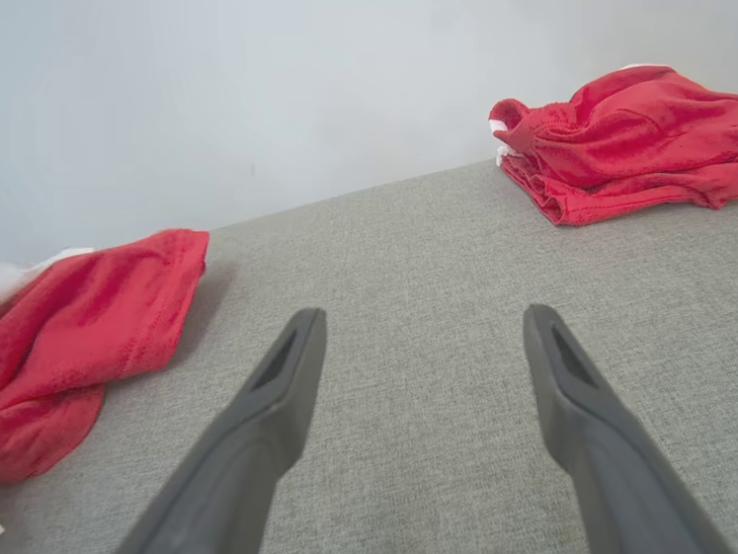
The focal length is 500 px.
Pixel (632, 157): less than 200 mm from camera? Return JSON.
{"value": false}

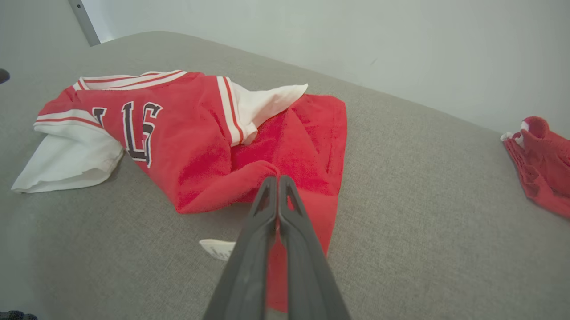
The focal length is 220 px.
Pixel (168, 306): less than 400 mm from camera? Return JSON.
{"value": true}

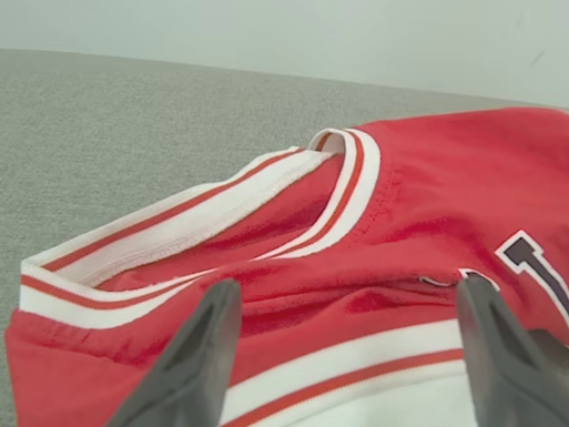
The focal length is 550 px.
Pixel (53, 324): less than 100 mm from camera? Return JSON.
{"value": false}

